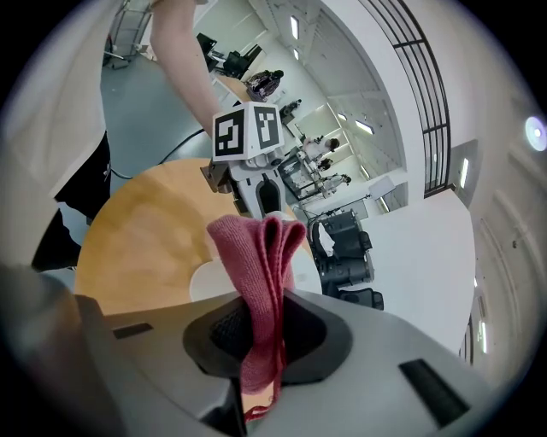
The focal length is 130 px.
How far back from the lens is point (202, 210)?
14.1 in.
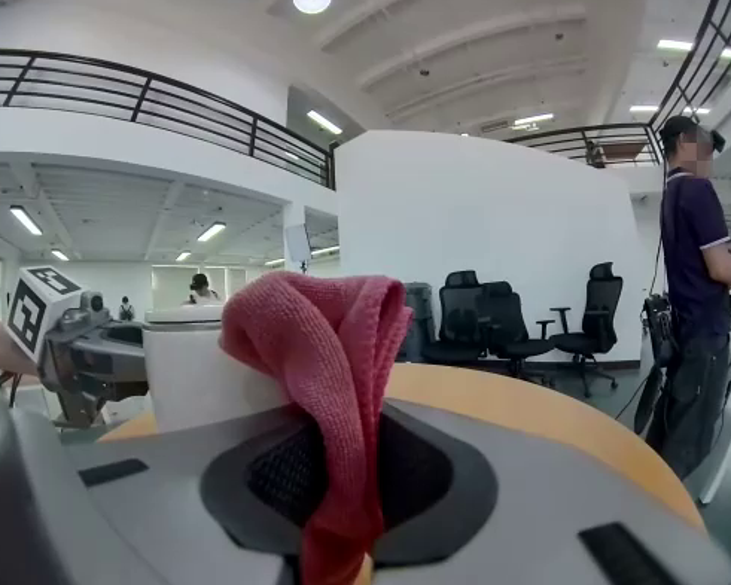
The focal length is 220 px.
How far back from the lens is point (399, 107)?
209.2 in.
